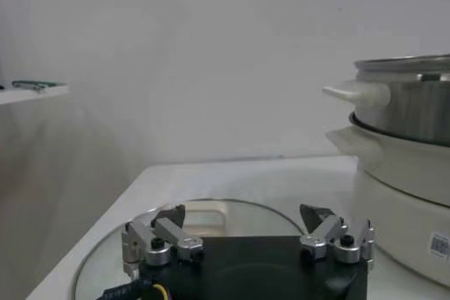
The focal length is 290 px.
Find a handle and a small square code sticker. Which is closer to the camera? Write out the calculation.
Handle: pixel (367, 95), depth ≈ 28.3 cm
Small square code sticker: pixel (440, 243), depth ≈ 25.4 cm
Compare the depths: 25.4 < 28.3
Closer to the camera: small square code sticker
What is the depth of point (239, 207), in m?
0.462
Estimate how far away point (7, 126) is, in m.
0.701
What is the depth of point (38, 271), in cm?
82.3
